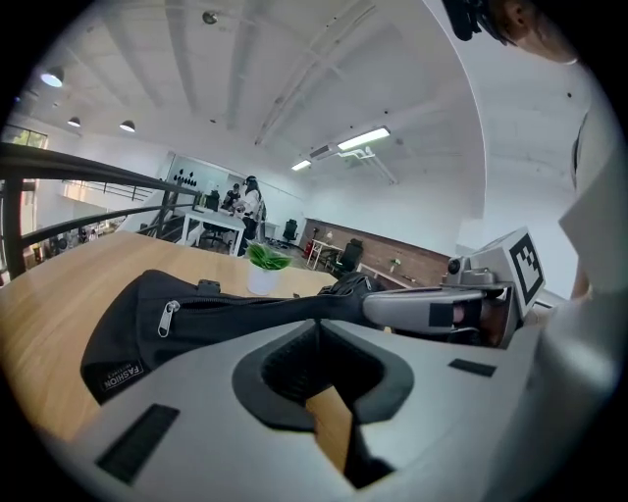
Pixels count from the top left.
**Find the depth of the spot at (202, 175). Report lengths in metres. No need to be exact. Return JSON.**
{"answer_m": 4.8}

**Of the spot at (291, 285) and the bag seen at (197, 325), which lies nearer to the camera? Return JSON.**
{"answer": "bag seen at (197, 325)"}

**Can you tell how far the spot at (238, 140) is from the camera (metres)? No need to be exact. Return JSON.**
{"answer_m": 4.4}

